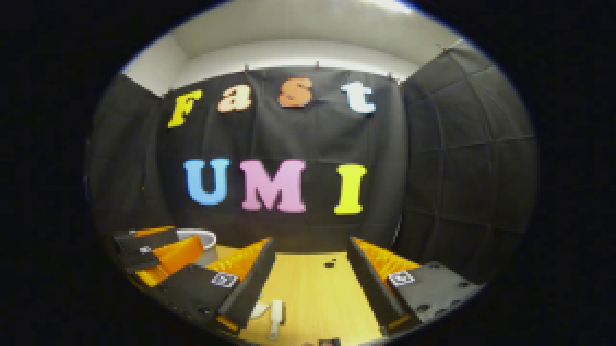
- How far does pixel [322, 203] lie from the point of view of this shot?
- About 0.693 m.
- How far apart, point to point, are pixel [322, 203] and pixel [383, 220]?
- Somewhere around 0.330 m.
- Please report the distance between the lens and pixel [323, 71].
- Its depth is about 0.605 m.
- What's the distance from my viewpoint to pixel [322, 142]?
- 0.653 m.
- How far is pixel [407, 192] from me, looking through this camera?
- It's about 0.651 m away.
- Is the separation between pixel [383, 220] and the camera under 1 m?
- yes
